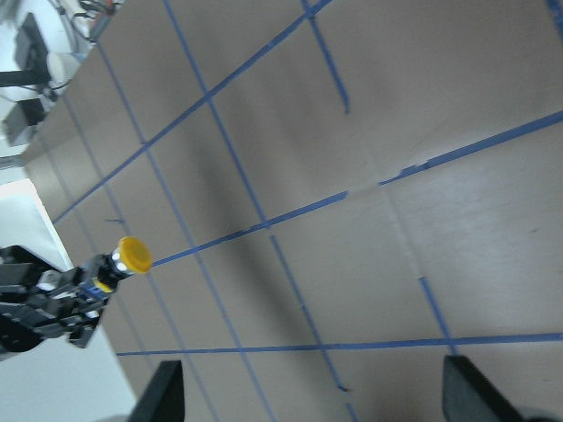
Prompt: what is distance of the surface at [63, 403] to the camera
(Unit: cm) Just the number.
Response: 137.2

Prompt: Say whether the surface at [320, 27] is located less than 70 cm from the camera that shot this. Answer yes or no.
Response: Yes

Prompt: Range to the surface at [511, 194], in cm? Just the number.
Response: 47.5

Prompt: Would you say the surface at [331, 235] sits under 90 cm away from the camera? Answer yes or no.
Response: Yes

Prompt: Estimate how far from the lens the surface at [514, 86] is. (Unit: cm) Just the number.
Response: 44.1

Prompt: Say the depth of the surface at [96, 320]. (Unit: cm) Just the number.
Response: 52.3

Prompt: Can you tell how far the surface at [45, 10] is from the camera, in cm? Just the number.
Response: 128.0

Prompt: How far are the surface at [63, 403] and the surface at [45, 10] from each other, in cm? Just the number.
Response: 123.0

